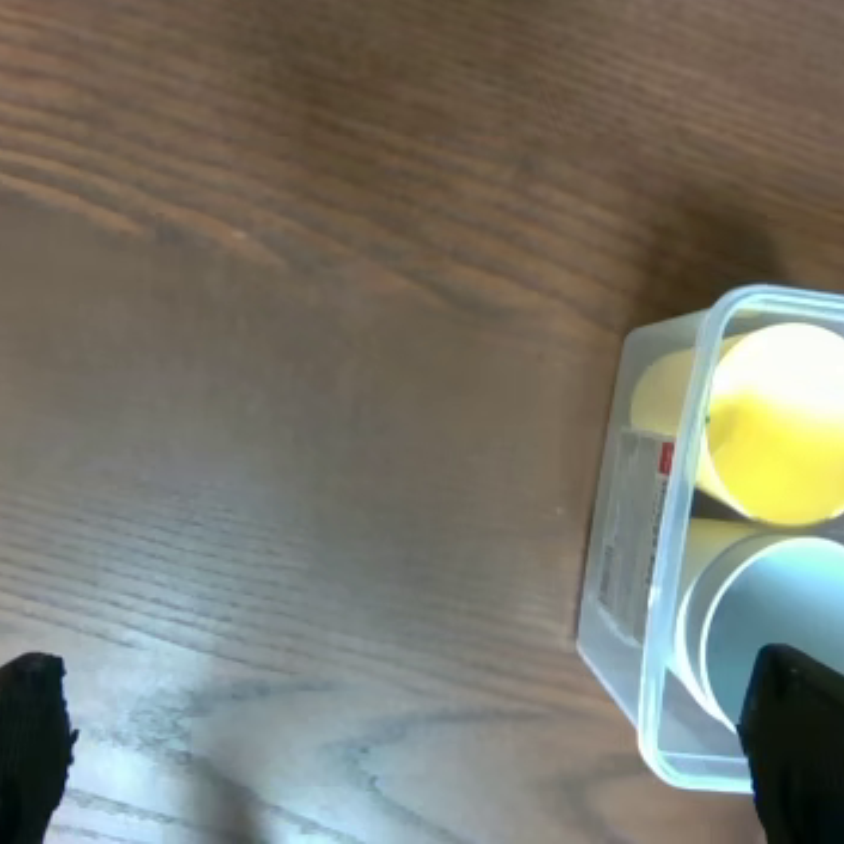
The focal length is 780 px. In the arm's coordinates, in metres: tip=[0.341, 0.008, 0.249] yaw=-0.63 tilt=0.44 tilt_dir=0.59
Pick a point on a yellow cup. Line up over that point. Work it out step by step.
Yellow cup: pixel (797, 424)
Going straight down, the gripper lands at: (296, 463)
Gap right in the image ≈ 0.201 m
Gap up in the image ≈ 0.021 m
Image right, in the arm's axes = (cos(yaw), sin(yaw)) = (cos(-0.63), sin(-0.63)) = (0.808, -0.589)
Image up, in the arm's axes = (-sin(yaw), cos(yaw)) = (0.589, 0.808)
Move = gap right · image right + gap up · image up = 0.201 · (0.808, -0.589) + 0.021 · (0.589, 0.808) = (0.175, -0.101) m
Goal = tip + move = (0.341, 0.008) + (0.175, -0.101) = (0.516, -0.093) m
Distance to move = √(0.175² + (-0.101)²) = 0.202 m
Already lined up (within 0.02 m)? 0.202 ≥ 0.02, so no
